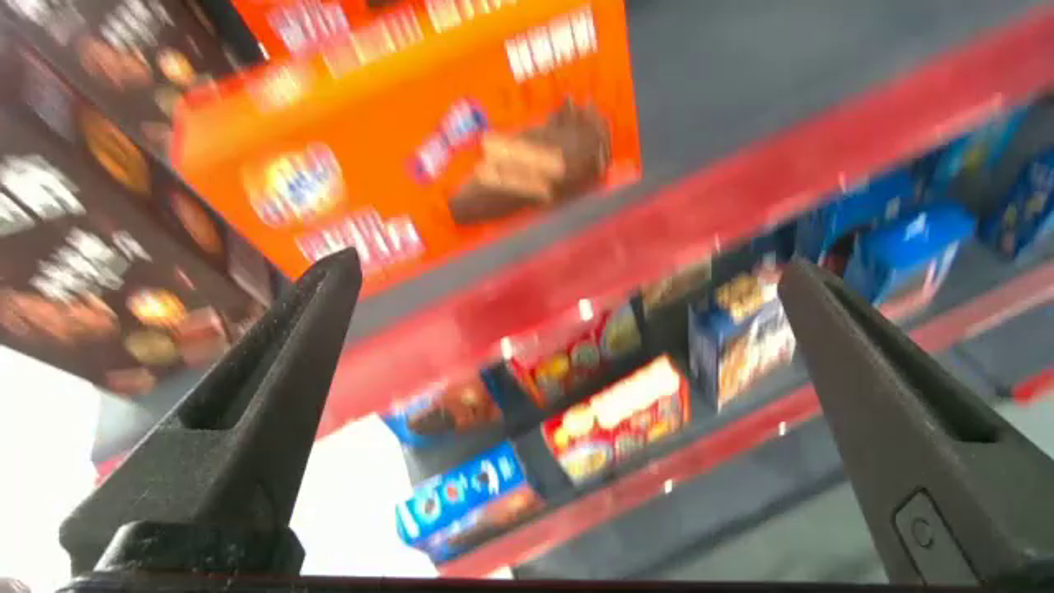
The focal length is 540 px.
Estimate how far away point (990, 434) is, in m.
0.079
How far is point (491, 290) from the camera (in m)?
0.228
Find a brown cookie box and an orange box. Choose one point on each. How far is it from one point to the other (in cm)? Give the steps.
Brown cookie box: pixel (119, 305), depth: about 19.5 cm
Orange box: pixel (392, 147), depth: about 19.2 cm
Offset in the image plane: about 11.6 cm
Depth offset = 19.5 - 19.2 = 0.3 cm
Straight-line distance = sqrt(offset in the image plane^2 + depth offset^2) = sqrt(11.6^2 + 0.3^2) = 11.6 cm
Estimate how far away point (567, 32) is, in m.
0.179
